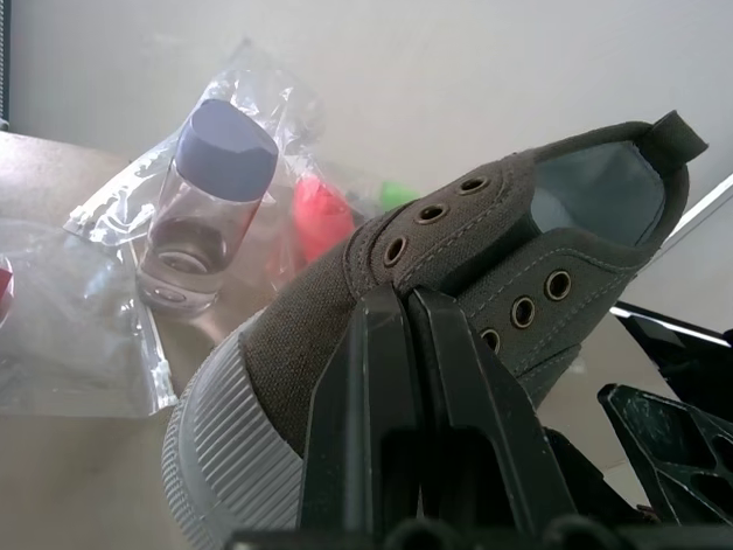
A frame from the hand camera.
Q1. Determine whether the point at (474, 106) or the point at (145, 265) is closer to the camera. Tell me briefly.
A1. The point at (145, 265) is the nearer one.

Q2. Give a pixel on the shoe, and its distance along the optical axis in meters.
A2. (482, 265), 0.11 metres

